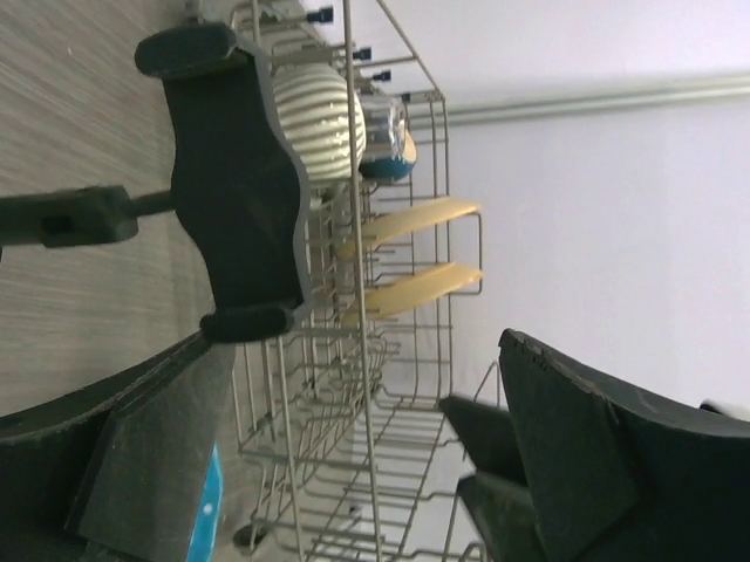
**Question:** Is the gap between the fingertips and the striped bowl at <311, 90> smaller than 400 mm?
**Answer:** Yes.

